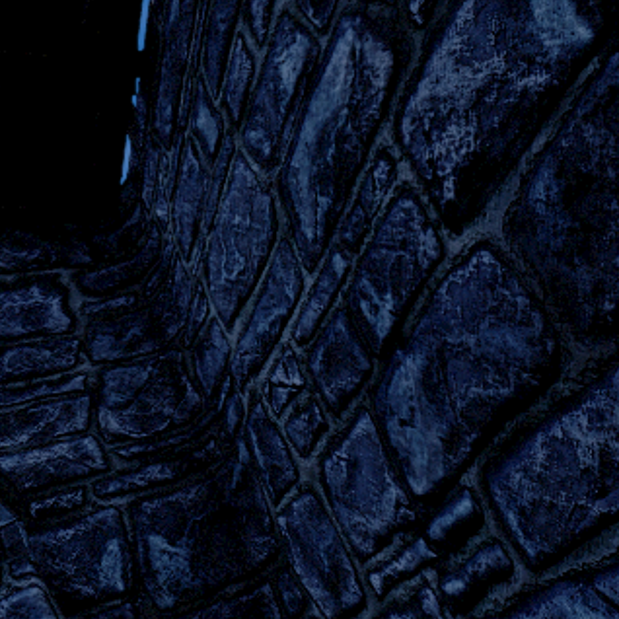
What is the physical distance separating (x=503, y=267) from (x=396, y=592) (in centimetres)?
177

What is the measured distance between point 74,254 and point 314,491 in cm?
341

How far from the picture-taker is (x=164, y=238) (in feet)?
17.5

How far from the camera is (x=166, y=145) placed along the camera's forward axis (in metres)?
4.94

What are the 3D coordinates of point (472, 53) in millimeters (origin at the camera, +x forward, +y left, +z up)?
(2064, -550, 855)

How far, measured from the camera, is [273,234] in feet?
11.7

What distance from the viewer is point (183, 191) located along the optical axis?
15.6ft

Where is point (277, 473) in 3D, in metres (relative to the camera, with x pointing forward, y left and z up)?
(3.99, 0.19, -1.05)

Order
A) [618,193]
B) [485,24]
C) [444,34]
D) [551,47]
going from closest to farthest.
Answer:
[618,193] < [551,47] < [485,24] < [444,34]

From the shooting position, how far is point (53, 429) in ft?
15.7

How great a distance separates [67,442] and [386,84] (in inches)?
140

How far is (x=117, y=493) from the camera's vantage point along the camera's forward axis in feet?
15.2

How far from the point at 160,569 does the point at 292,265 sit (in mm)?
2408

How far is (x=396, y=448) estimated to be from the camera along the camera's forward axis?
2.77 meters

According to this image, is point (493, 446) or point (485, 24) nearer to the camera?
point (485, 24)

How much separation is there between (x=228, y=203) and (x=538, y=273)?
252cm

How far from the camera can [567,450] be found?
1.90 meters

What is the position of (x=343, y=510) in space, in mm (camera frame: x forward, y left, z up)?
(3284, -191, -1076)

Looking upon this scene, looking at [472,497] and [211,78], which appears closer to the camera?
[472,497]

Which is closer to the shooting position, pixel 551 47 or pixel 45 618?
pixel 551 47

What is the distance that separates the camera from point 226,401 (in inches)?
181

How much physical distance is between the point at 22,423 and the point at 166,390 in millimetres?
993

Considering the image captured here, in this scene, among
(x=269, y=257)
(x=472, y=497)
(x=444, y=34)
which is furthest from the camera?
(x=269, y=257)
